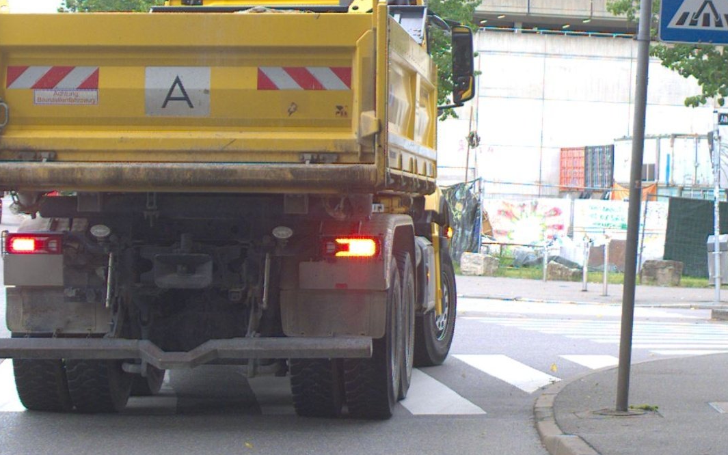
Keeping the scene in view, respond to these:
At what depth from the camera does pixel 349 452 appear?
1328cm

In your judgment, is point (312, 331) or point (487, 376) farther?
point (487, 376)

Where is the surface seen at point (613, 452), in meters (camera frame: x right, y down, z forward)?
(1.31, 1.18, 12.30)

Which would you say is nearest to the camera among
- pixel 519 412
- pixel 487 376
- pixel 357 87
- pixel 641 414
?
pixel 357 87

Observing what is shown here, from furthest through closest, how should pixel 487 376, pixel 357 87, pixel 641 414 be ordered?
1. pixel 487 376
2. pixel 641 414
3. pixel 357 87

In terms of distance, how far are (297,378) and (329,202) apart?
52.9 inches

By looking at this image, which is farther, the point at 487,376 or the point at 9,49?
the point at 487,376

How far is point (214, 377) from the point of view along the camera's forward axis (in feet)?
60.7

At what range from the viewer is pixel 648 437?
13.4 m

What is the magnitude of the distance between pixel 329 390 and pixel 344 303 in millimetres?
577

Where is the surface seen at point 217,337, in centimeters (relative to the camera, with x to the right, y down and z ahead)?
(-95, 70, 1515)

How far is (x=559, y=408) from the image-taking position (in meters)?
15.9

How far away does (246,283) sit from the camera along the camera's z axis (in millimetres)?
14508

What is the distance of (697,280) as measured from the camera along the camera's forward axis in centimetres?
4510

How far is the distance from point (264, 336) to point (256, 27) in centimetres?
442

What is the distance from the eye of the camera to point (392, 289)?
14.5 metres

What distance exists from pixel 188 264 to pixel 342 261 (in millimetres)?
1000

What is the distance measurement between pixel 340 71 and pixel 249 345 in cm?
210

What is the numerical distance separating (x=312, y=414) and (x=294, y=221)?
5.28 ft

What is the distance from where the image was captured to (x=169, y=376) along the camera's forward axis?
1645 centimetres

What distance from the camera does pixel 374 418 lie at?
15.0 metres

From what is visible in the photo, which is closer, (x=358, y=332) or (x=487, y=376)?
(x=358, y=332)

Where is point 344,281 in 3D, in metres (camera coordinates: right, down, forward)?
(-0.12, 0.33, 14.54)
